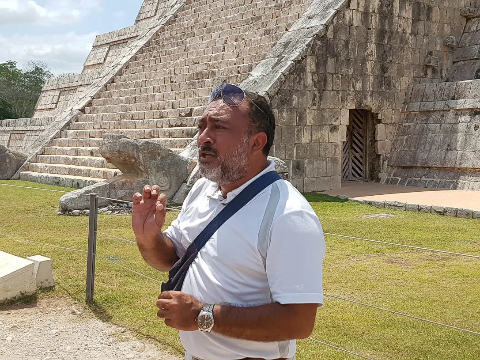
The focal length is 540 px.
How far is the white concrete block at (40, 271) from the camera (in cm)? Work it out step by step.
Endpoints: (40, 255), (40, 288)
True size ≈ 28.6 cm
Size in the image = 288 − 255 = 33 px
Depth = focal length × true size / size in the image = 540 × 28.6 / 33 = 468.0 cm
